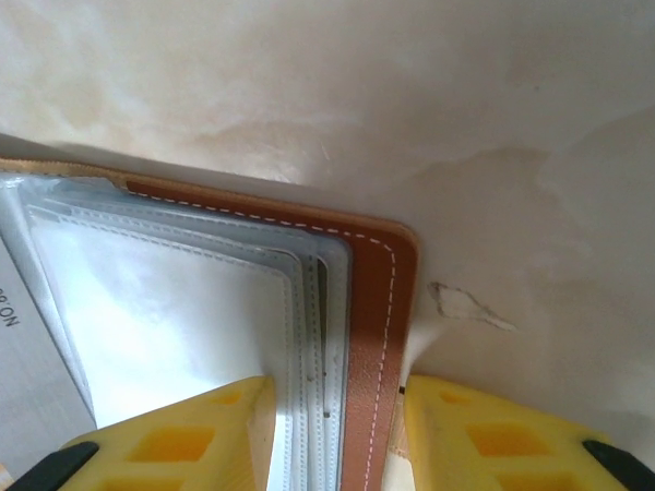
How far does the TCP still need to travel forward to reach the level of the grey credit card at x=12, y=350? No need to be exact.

16 mm

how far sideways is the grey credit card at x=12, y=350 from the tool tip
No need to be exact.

left: 84 mm

